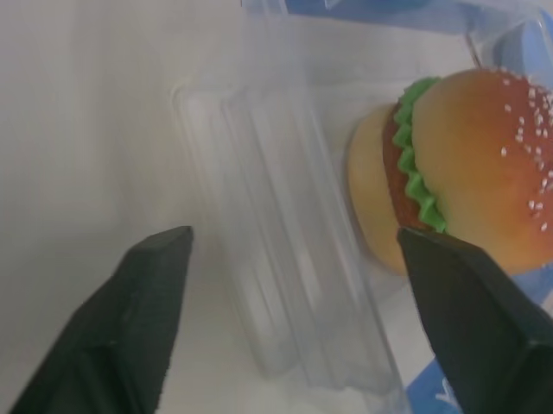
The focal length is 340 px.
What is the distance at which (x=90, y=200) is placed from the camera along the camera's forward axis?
0.106m

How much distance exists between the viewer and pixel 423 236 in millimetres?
90

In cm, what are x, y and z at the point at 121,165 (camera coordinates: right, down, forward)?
(-5.2, -1.4, 11.3)

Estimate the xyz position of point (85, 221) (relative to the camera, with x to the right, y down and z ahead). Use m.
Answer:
(-0.059, 0.004, 0.104)

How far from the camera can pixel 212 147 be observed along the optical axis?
0.131 meters

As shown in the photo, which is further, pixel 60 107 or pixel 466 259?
pixel 60 107

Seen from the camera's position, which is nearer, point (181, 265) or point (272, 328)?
point (181, 265)

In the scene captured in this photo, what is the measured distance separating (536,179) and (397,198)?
48 millimetres

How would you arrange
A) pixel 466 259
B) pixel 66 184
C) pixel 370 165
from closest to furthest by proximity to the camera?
pixel 466 259 < pixel 66 184 < pixel 370 165

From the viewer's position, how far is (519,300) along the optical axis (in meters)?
0.062

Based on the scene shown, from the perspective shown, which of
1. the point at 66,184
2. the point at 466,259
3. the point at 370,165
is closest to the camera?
the point at 466,259

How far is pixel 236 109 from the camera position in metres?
0.137

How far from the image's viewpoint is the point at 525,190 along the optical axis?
0.118 meters

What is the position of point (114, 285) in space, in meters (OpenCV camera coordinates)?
(-0.031, 0.015, 0.066)

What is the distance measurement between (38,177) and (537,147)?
16.7 cm

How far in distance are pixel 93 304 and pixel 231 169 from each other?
0.079 metres

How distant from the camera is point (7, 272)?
92 millimetres

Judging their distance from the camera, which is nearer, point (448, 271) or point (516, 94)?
point (448, 271)

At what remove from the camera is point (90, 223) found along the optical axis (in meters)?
0.105

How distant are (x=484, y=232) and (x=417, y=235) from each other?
5.1 cm

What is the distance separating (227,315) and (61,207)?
6.4 cm

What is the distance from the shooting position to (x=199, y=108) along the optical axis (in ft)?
0.429

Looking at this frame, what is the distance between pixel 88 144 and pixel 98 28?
0.043m
